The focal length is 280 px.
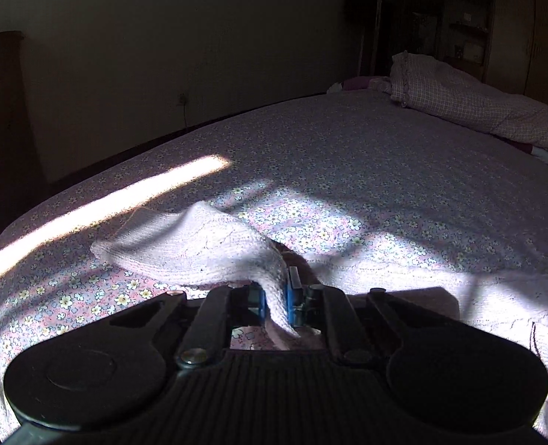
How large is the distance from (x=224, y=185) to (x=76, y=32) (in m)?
1.182

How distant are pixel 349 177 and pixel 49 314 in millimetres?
352

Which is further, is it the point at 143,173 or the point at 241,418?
the point at 143,173

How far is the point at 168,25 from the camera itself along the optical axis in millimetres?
1063

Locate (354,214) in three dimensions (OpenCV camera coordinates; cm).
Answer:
(8.3, -0.8, 28.0)

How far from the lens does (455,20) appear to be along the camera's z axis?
175.8cm

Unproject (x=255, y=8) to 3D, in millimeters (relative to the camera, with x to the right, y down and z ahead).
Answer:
(-122, -1357, 1382)

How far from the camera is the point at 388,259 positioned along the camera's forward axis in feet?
0.757

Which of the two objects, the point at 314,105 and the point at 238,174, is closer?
the point at 238,174

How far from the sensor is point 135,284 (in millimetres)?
196

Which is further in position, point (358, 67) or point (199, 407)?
point (358, 67)

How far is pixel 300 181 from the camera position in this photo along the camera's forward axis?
32.7cm

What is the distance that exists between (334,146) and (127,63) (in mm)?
1178

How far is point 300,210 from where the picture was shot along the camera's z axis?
0.281m

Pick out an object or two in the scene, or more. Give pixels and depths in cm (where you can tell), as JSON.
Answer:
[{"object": "garment", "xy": [463, 284], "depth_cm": 20.5}, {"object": "cardigan", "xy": [203, 243]}, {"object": "wall", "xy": [166, 50], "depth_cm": 113.7}]

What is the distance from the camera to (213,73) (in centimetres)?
143.1

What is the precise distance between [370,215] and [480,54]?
2.614 meters

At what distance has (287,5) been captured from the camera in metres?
1.541
